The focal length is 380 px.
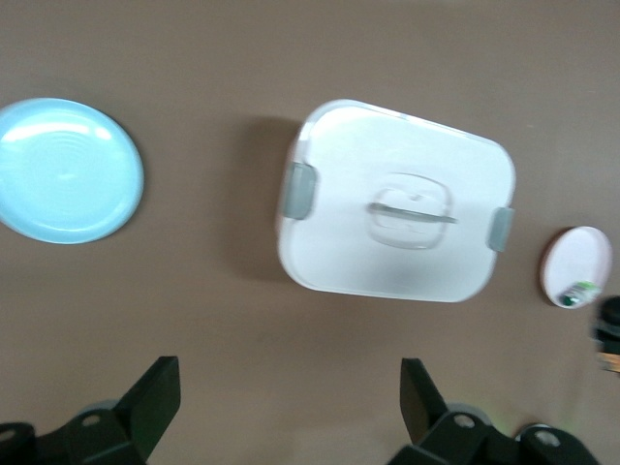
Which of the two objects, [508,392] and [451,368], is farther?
[508,392]

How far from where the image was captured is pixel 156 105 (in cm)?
51.4

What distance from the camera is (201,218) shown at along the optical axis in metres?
0.561

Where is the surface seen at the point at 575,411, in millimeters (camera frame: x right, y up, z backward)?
(658, -437, -931)

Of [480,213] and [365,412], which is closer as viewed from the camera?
[480,213]

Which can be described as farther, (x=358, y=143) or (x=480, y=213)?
(x=480, y=213)

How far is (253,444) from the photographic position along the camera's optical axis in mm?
664

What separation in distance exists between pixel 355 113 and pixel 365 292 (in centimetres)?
22.4

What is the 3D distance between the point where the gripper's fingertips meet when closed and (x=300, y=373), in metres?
0.533

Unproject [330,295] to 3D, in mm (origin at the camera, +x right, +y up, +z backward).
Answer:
(31, -103, -653)

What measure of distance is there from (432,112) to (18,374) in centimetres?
75.1

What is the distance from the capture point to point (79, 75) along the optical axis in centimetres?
48.0

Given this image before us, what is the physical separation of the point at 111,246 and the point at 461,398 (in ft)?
2.430

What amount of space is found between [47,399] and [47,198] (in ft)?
0.972

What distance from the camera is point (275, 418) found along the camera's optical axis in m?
0.667

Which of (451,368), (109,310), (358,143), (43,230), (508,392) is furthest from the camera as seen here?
(508,392)

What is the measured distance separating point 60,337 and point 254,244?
306 millimetres

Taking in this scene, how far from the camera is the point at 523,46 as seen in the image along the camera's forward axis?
2.208ft

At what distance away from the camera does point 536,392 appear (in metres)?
0.871

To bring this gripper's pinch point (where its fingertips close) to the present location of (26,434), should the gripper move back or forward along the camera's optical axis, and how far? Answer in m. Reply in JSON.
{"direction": "back", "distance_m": 0.063}

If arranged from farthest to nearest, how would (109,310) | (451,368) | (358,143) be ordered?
(451,368) > (109,310) > (358,143)

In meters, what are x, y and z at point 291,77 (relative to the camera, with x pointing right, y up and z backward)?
(-0.033, 0.239, -0.561)

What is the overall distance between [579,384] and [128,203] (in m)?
1.075

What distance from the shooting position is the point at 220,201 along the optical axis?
0.565 meters

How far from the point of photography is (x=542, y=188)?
75.5cm

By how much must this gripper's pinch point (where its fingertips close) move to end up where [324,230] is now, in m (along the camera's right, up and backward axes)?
(0.024, 0.070, -0.294)

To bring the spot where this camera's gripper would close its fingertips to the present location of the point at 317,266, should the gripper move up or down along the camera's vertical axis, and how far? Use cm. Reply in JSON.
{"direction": "up", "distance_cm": 2.5}
